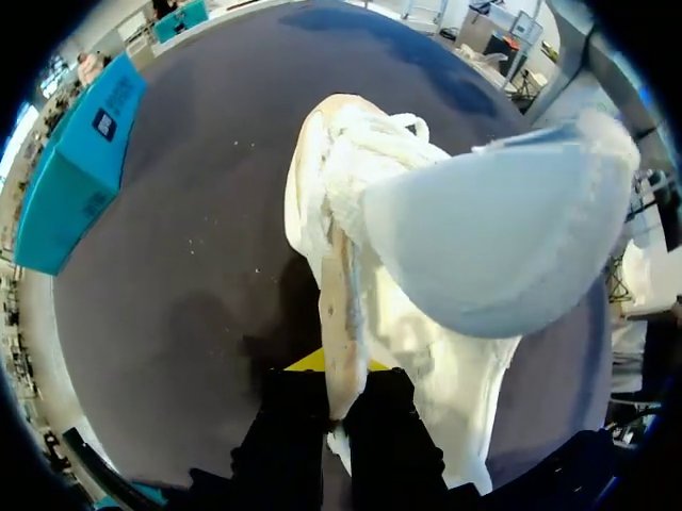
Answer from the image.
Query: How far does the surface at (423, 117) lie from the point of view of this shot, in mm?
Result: 212 millimetres
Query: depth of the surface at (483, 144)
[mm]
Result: 208 millimetres
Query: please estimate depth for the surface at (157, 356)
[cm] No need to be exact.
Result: 15 centimetres
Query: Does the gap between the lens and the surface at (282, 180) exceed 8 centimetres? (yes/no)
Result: Yes
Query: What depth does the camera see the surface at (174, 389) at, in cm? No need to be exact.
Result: 15 centimetres
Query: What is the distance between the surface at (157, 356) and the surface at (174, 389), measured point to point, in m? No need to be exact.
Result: 0.04 metres
